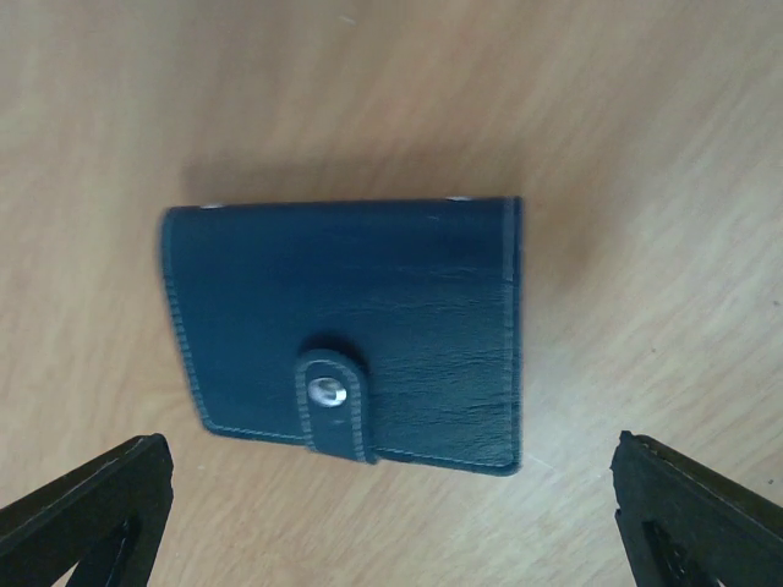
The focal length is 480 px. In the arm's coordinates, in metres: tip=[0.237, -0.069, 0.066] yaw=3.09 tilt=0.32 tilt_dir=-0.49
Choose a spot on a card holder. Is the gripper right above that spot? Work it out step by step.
Card holder: pixel (346, 329)
Spot straight below the gripper: (430, 377)
Gap right in the image ≈ -0.023 m
Gap up in the image ≈ 0.011 m
Image right, in the arm's axes = (cos(yaw), sin(yaw)) = (cos(3.09), sin(3.09)) = (-0.999, 0.052)
Image up, in the arm's axes = (-sin(yaw), cos(yaw)) = (-0.052, -0.999)
Move = gap right × image right + gap up × image up = -0.023 × (-0.999, 0.052) + 0.011 × (-0.052, -0.999) = (0.022, -0.012) m
New position = tip + move = (0.237, -0.069) + (0.022, -0.012) = (0.259, -0.081) m
Length of the move = √(0.022² + (-0.012)²) = 0.025 m
Lined up (within 0.02 m)? 0.025 ≥ 0.02, so no
